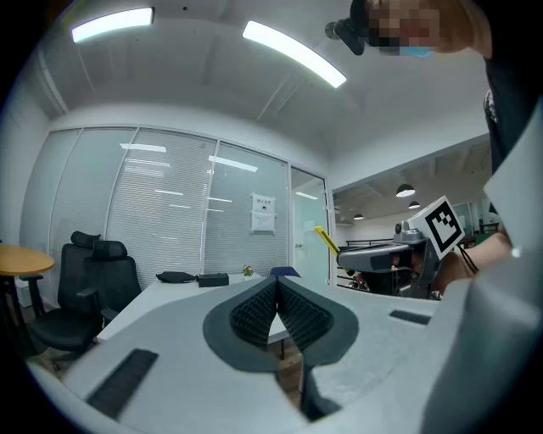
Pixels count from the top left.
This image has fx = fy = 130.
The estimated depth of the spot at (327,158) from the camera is 2.52 m.
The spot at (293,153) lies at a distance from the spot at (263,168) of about 0.70 m.
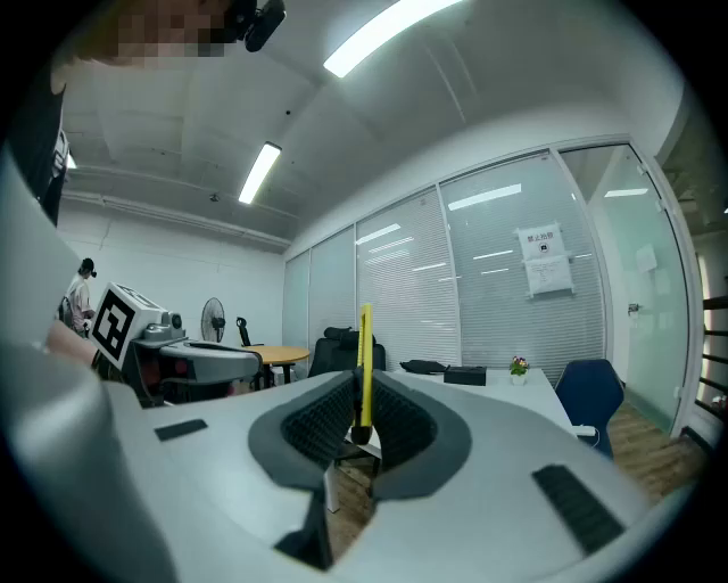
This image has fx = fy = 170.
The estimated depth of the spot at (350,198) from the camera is 2.23 m.
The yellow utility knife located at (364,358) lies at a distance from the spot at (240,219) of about 3.98 m.
